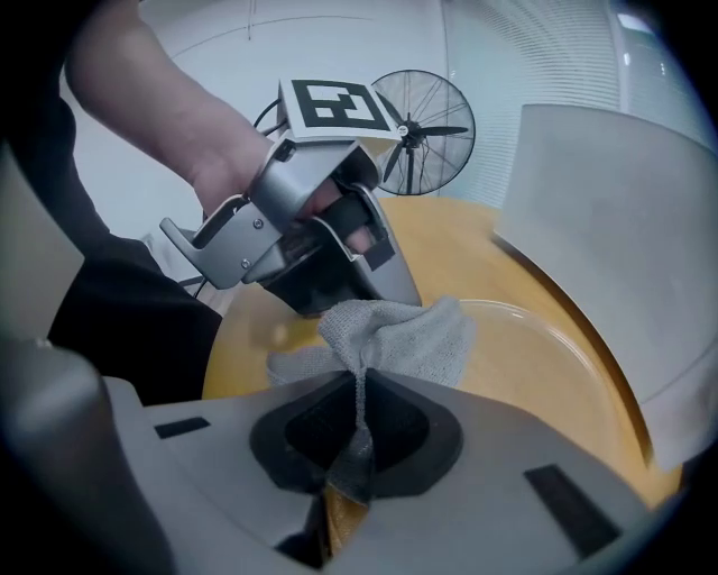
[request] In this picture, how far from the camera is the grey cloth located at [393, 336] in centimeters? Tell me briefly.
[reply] 12.1 cm or so.
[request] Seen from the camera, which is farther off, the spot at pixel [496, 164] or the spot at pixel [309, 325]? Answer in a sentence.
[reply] The spot at pixel [496, 164] is farther.
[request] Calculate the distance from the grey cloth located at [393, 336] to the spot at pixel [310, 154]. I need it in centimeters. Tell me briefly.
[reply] 12.2 cm
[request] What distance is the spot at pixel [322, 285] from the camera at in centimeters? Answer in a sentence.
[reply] It's 13.2 cm away.
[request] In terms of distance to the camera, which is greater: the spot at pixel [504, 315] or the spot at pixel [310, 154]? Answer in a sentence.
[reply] The farther one is the spot at pixel [504, 315].
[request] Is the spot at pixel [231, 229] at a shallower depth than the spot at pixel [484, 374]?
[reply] yes
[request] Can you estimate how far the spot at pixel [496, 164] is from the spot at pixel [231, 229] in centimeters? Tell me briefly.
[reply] About 116.8 cm.
